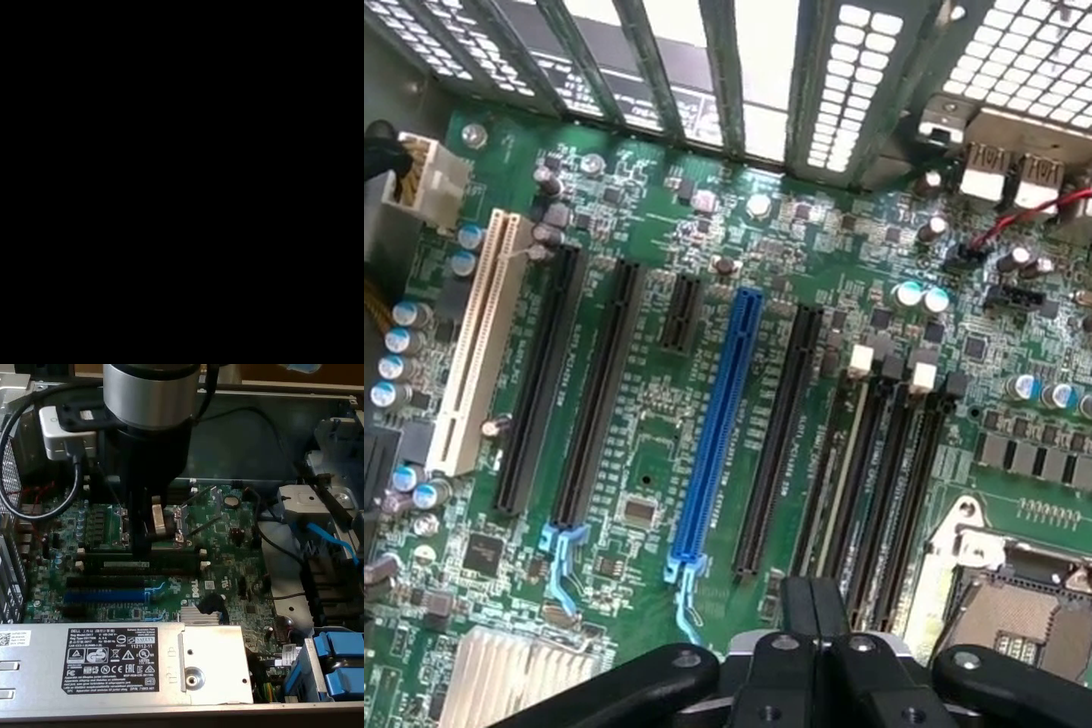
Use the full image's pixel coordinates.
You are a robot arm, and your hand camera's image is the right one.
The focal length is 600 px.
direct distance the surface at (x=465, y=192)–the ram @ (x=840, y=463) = 157 mm.
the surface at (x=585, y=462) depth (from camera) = 197 mm.
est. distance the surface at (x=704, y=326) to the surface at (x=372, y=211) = 112 mm.
